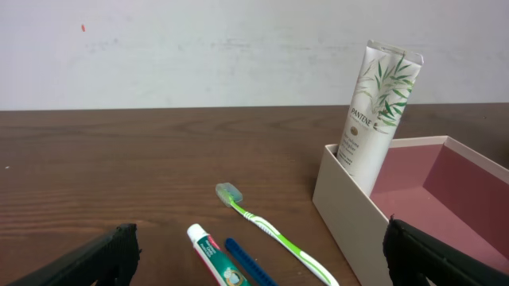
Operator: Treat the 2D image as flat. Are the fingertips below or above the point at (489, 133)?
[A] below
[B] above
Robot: [A] below
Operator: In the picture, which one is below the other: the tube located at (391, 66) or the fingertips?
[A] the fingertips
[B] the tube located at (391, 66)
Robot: [A] the fingertips
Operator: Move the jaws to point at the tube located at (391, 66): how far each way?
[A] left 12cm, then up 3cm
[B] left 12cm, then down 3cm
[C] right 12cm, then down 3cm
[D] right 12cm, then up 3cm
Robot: [D] right 12cm, then up 3cm
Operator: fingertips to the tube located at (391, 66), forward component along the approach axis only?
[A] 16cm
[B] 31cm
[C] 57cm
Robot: [A] 16cm
